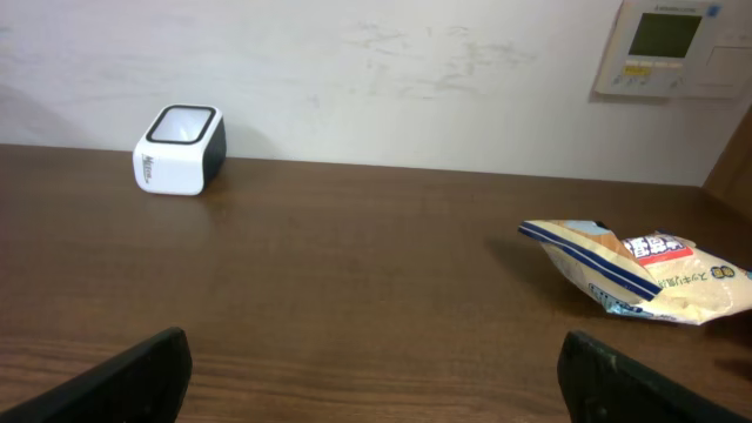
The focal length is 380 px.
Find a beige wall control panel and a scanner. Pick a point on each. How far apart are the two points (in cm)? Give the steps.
Beige wall control panel: at (666, 47), depth ≈ 52.6 cm
Scanner: at (180, 149), depth ≈ 48.2 cm
Difference across the image ≈ 67.1 cm
Depth difference = 52.6 − 48.2 = 4.4 cm
Total distance = √(difference across the image² + depth difference²) = √(67.1² + 4.4²) = 67.2 cm
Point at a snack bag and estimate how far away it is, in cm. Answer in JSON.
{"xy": [640, 270], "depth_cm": 29.6}
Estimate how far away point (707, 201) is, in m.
0.595
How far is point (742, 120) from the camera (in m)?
0.586
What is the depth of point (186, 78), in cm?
57.7
